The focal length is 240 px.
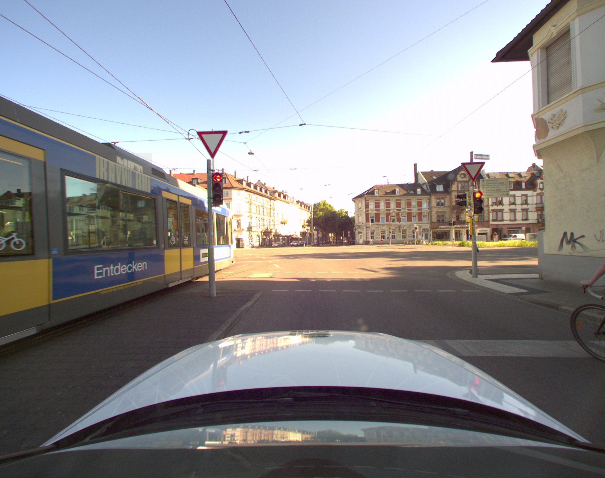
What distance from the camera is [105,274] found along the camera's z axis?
4.35 meters

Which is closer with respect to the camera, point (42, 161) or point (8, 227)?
point (8, 227)

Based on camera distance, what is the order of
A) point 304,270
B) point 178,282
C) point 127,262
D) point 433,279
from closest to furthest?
point 127,262 < point 178,282 < point 433,279 < point 304,270

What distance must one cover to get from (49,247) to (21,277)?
1.68ft

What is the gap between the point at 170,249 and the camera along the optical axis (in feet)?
21.1

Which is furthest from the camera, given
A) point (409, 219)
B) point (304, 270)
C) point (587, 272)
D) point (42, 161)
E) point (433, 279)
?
point (409, 219)

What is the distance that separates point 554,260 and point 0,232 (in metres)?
11.9

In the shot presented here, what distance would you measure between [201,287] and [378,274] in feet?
21.6

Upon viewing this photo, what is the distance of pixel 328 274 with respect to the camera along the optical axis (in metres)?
9.87

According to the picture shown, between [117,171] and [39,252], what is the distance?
2.06 m

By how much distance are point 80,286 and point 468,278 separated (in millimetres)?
10597

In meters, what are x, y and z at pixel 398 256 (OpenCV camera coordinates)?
(7.12, 1.32, 17.93)

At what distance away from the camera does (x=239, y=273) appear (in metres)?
10.7

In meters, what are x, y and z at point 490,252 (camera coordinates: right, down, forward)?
(15.57, 1.15, 19.91)

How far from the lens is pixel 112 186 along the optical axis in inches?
181

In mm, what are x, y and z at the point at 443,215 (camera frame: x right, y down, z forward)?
(33456, -5548, 57221)

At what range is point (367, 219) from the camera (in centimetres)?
5728

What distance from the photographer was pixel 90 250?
4.02 m

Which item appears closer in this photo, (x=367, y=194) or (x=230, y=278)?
(x=230, y=278)

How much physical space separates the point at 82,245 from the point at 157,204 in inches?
86.0

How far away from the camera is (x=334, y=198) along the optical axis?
24.0m

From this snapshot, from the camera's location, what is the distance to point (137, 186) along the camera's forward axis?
5.28 metres

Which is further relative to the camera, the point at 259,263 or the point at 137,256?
the point at 259,263
